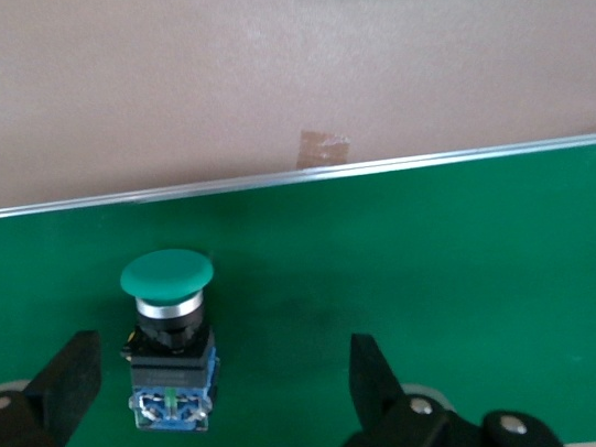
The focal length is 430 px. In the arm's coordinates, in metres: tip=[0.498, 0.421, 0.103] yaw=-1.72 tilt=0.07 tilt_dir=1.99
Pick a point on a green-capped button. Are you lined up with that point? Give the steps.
Green-capped button: at (169, 341)
Where the gripper would land: (238, 304)
Offset right in the image ≈ -0.027 m
Offset up in the image ≈ -0.006 m
Image right, in the arm's axes = (cos(yaw), sin(yaw)) = (cos(-1.72), sin(-1.72)) = (-0.149, -0.989)
Image up, in the arm's axes = (-sin(yaw), cos(yaw)) = (0.989, -0.149)
Move = offset right × image right + offset up × image up = -0.027 × (-0.149, -0.989) + (-0.006) × (0.989, -0.149) = (-0.002, 0.028) m
Target = tip + move = (0.498, 0.421) + (-0.002, 0.028) = (0.496, 0.449) m
Distance to move = √((-0.002)² + 0.028²) = 0.028 m
Lined up (within 0.02 m)? 0.028 ≥ 0.02, so no
